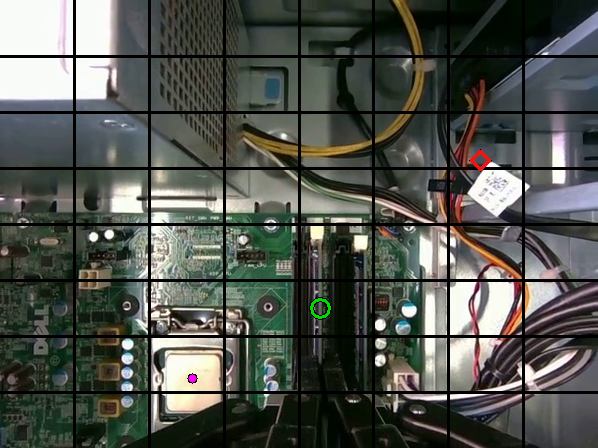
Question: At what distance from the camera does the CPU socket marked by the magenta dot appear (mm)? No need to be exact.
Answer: ~188 millimeters

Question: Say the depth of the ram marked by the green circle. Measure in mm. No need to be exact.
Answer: ~187 millimeters

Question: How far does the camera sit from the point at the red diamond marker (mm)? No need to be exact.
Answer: ~201 millimeters

